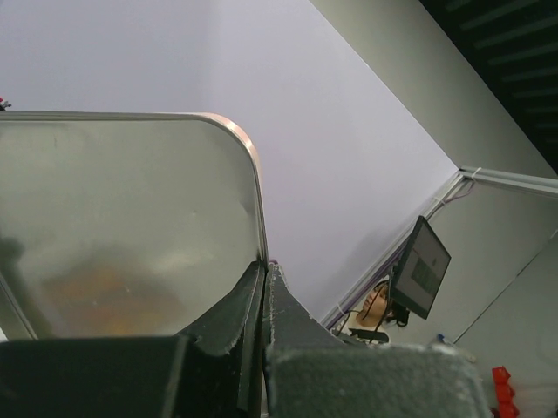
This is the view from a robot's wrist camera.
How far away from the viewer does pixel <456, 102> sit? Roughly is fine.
245 centimeters.
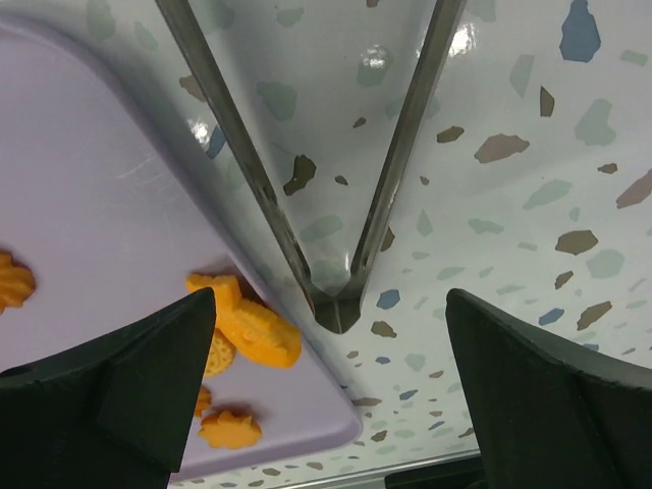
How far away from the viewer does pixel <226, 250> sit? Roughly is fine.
18 centimeters.
